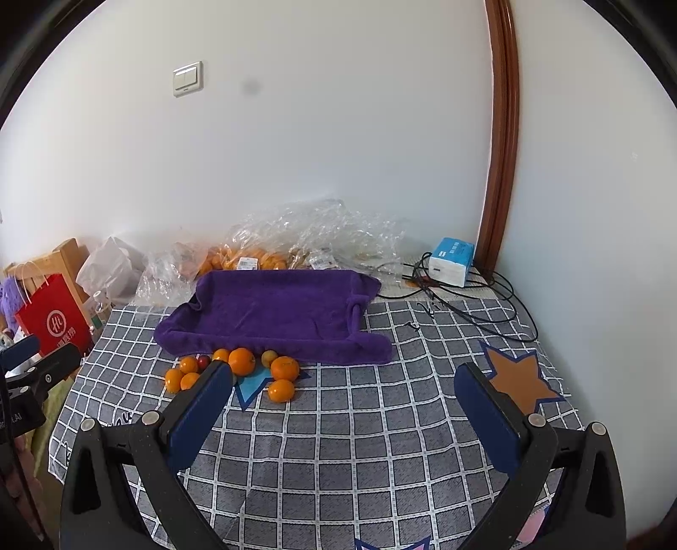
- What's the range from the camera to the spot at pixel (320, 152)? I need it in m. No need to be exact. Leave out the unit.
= 0.56
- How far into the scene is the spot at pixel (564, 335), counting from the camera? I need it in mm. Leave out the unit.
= 376
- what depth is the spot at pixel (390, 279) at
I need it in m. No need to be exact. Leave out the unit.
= 0.58
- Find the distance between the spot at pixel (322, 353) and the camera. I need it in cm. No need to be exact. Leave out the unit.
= 38
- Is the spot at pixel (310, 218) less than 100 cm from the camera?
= yes
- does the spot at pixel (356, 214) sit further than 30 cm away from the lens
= yes
